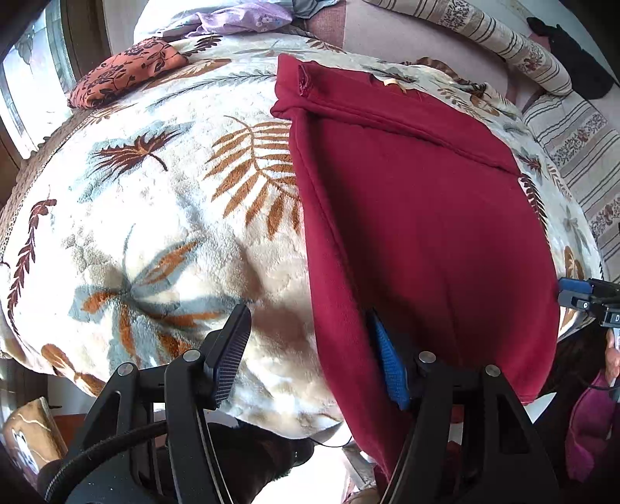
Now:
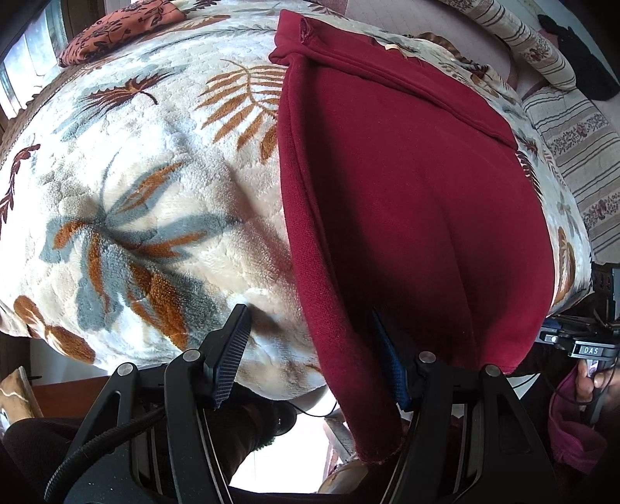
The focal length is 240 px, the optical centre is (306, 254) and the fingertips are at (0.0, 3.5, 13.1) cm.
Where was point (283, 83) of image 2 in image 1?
[286, 143]
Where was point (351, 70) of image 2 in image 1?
[351, 119]
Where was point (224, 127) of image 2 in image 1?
[233, 200]
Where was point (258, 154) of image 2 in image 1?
[265, 230]
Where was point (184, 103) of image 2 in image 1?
[192, 171]
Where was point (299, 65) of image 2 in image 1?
[300, 121]
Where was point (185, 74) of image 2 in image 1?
[191, 134]
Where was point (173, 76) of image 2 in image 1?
[180, 137]
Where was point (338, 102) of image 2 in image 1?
[339, 162]
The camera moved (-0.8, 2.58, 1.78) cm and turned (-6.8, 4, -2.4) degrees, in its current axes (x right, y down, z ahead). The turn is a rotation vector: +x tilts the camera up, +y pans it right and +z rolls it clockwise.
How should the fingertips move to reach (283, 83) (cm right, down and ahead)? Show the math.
In image 1: (286, 143)
Lens distortion: too large to triangulate
Estimated depth ≈ 15.8 cm
Right of the camera ≈ -1.9 cm
Down from the camera ≈ -13.8 cm
From the fingertips = (right, down, depth) - fingertips = (-1.9, -13.8, 15.8) - (0.0, 3.5, 13.1) = (-1.9, -17.3, 2.7) cm
Between the fingers? no
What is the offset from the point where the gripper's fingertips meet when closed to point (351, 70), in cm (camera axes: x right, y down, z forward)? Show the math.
In image 1: (351, 119)
Lens distortion: too large to triangulate
Estimated depth ≈ 20.4 cm
Right of the camera ≈ 4.9 cm
Down from the camera ≈ -20.3 cm
From the fingertips = (right, down, depth) - fingertips = (4.9, -20.3, 20.4) - (0.0, 3.5, 13.1) = (4.9, -23.8, 7.3) cm
Between the fingers? no
